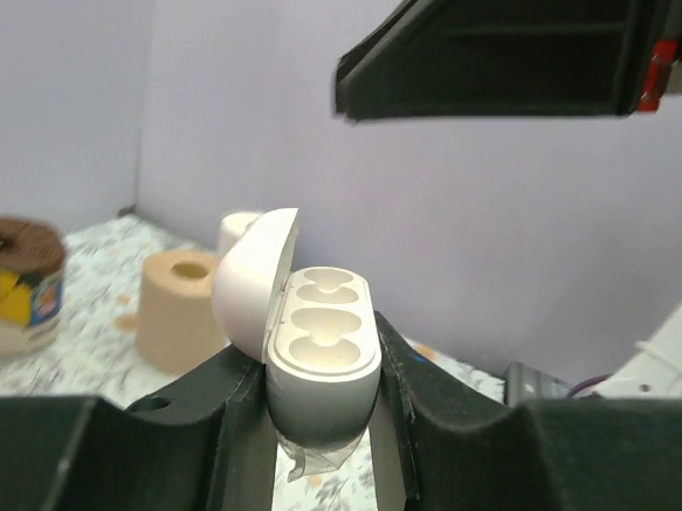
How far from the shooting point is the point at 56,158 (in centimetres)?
69.2

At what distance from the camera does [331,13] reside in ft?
2.16

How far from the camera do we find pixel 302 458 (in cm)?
10.5

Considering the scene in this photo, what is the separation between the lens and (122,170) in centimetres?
82.8

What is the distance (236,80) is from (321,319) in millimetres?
717

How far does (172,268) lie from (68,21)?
1.342 feet

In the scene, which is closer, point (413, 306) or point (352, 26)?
point (352, 26)

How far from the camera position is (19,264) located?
0.43m

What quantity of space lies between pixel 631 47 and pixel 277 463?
43.0cm

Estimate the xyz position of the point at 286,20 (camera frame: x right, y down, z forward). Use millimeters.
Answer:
(-82, -350, 683)

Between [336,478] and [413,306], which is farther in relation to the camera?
[413,306]

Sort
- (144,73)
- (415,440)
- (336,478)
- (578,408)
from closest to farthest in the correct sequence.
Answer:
(578,408) < (415,440) < (336,478) < (144,73)

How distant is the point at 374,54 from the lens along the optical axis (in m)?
0.13

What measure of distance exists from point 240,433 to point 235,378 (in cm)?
1.7

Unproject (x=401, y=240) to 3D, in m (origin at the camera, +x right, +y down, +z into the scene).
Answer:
(0.095, -0.024, 0.725)

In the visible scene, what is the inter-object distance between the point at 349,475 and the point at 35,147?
62.4 cm

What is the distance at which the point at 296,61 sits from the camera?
696 mm

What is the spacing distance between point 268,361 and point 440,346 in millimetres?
699

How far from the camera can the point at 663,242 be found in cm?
60.7

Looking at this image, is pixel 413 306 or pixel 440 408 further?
pixel 413 306

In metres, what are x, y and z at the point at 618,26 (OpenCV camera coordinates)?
(0.077, -0.063, 0.128)

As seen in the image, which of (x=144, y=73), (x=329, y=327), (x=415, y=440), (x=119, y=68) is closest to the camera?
(x=415, y=440)

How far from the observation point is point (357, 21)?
0.65 metres
